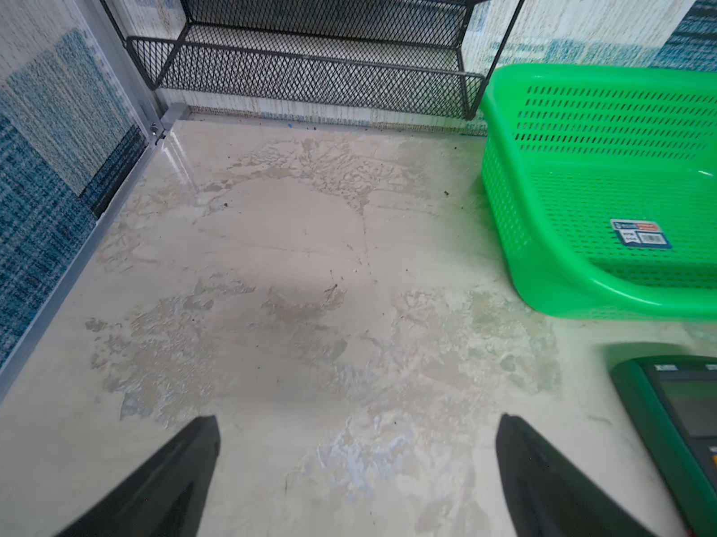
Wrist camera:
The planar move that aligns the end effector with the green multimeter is 21.9 centimeters to the right and 9.8 centimeters down.
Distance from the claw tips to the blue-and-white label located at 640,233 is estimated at 38.0 centimeters.
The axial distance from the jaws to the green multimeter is 6.0 centimeters.
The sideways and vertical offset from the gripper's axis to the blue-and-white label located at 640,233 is 29.7 centimeters to the right and 3.1 centimeters down.
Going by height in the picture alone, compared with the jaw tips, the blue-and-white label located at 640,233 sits higher.
